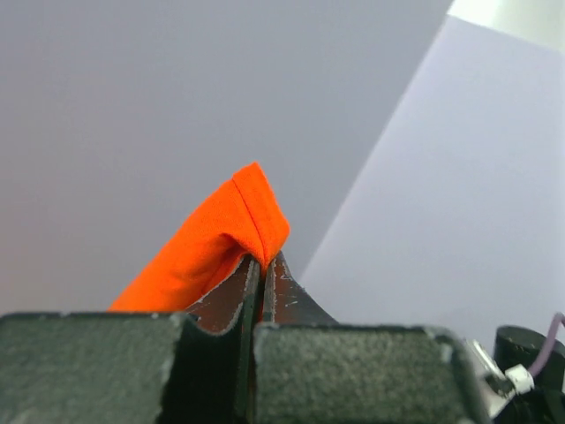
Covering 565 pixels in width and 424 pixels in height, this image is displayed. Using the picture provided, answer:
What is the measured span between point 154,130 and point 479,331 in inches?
29.41

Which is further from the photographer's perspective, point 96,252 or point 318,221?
point 318,221

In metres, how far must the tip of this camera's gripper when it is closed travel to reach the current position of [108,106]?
0.353

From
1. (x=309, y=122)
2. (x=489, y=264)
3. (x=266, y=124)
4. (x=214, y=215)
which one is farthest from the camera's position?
(x=489, y=264)

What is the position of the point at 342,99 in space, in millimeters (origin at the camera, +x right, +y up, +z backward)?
(120, 224, -672)

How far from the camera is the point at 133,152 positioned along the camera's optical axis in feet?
1.487

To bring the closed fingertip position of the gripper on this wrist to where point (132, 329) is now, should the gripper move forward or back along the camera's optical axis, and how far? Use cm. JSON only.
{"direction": "back", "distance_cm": 11.6}

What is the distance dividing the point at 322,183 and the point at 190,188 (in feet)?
1.152

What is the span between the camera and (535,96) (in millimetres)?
640

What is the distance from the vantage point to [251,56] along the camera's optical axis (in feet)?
1.606

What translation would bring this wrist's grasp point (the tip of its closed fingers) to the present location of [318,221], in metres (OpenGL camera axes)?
(0.102, -0.001, -0.750)

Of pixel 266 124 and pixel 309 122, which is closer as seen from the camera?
pixel 266 124

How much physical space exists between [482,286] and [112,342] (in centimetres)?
82.9

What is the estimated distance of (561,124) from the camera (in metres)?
0.618

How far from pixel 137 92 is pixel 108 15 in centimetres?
8.7

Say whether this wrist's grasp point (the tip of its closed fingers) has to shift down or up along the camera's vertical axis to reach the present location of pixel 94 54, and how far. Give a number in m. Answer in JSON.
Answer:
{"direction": "up", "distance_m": 0.189}

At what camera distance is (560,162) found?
2.046 feet

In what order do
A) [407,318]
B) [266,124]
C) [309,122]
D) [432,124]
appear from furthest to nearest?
[407,318]
[432,124]
[309,122]
[266,124]

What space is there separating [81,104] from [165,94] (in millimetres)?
100

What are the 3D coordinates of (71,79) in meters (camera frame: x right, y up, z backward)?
(-0.225, 0.144, -0.365)

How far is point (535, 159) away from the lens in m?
0.647

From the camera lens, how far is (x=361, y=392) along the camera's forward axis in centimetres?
2.9

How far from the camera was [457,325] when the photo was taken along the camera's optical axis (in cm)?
76.0

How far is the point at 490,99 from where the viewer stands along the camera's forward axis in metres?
0.688

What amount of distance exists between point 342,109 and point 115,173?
0.444 meters

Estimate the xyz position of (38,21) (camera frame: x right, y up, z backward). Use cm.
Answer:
(-22.8, 18.1, -32.1)

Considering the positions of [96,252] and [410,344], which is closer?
[410,344]
